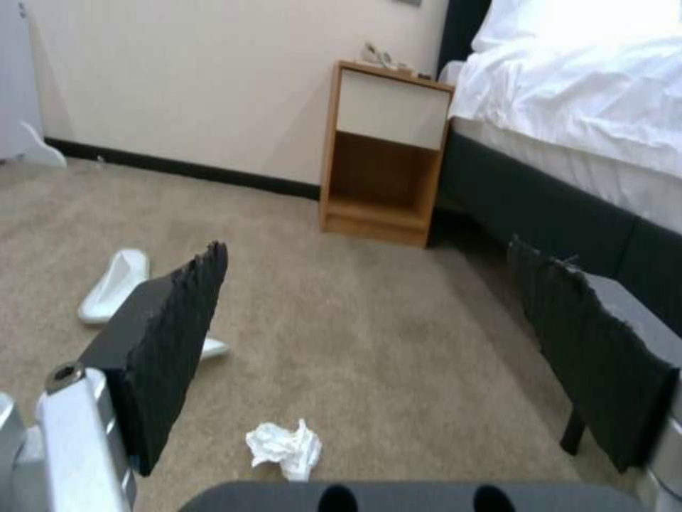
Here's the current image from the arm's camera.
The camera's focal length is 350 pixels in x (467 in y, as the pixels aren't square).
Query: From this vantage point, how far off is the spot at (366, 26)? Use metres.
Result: 1.35 meters.
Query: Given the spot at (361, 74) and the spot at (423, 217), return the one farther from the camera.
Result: The spot at (423, 217).
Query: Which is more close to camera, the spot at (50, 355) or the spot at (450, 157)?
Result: The spot at (50, 355).
